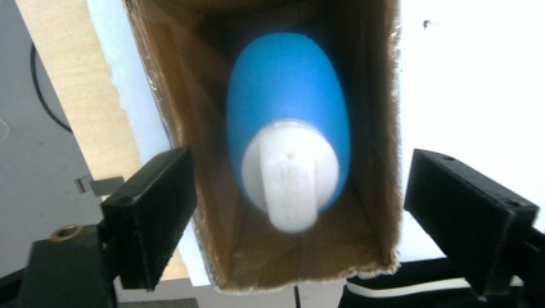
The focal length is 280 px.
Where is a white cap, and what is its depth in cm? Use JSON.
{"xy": [289, 163], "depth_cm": 8.4}
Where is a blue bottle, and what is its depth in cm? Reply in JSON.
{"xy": [288, 134], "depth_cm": 8.7}
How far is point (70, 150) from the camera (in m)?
1.052
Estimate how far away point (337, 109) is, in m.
0.112
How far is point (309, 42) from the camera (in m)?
0.119
